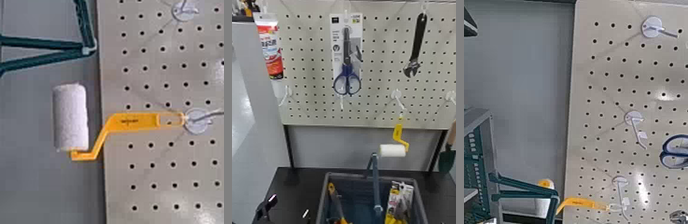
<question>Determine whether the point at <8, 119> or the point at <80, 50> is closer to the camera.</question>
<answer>The point at <80, 50>.</answer>
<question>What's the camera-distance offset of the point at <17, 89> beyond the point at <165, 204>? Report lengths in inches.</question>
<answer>2.8 inches.</answer>
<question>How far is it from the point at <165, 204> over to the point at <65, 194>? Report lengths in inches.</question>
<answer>5.9 inches.</answer>
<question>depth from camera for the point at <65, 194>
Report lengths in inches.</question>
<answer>17.9 inches.</answer>
